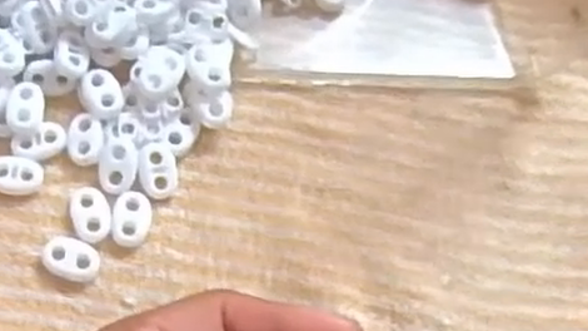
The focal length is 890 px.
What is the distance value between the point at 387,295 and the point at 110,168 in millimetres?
119

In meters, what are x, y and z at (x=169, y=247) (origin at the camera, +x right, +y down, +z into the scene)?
(-0.049, 0.033, 0.353)

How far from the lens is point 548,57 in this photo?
0.407 m

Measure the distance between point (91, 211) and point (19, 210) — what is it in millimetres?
30

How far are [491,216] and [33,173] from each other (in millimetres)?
187

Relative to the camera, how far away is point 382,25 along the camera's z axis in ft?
1.355

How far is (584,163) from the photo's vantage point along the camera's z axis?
15.84 inches

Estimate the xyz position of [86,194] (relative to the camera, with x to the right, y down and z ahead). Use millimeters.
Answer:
(-82, 12, 348)

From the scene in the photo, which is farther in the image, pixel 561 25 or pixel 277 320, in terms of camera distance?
pixel 561 25

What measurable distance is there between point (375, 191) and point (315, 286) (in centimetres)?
4.9

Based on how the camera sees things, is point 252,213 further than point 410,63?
No

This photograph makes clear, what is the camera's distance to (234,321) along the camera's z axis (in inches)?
11.37

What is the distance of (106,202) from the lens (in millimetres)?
349

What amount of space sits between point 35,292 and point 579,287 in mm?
213

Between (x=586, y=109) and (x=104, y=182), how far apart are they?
212mm

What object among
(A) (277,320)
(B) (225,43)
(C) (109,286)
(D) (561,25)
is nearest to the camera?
(A) (277,320)

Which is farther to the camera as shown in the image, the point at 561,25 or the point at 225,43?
the point at 561,25

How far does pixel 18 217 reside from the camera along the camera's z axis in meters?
0.346

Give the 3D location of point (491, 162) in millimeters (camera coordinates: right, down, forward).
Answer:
(80, -2, 392)

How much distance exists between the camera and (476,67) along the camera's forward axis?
40.1cm

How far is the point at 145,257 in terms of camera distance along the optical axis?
0.349m

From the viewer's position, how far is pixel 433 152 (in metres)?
0.389

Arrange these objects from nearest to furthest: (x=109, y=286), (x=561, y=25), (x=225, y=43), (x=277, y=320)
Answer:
(x=277, y=320) → (x=109, y=286) → (x=225, y=43) → (x=561, y=25)
